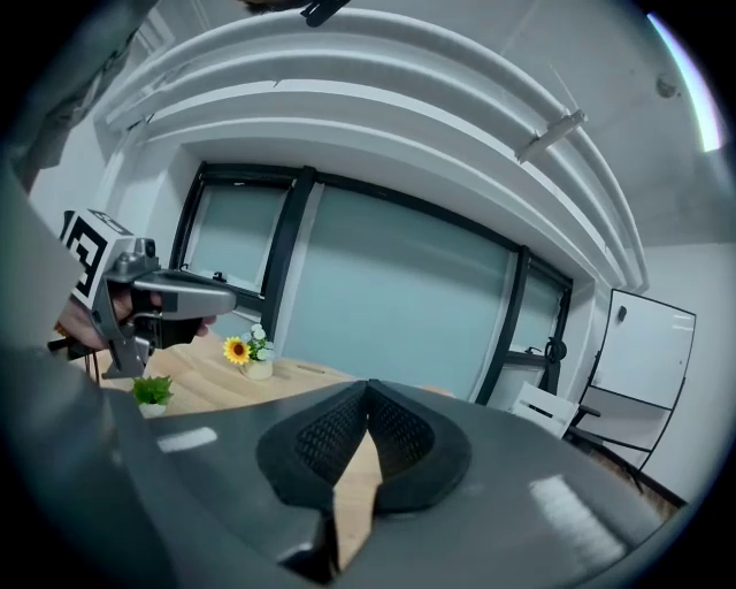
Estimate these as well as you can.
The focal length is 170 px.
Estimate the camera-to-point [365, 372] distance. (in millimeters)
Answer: 1104 mm
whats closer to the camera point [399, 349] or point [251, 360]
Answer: Point [251, 360]
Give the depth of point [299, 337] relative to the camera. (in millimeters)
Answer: 1056 mm
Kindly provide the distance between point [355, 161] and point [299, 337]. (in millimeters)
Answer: 1074 mm
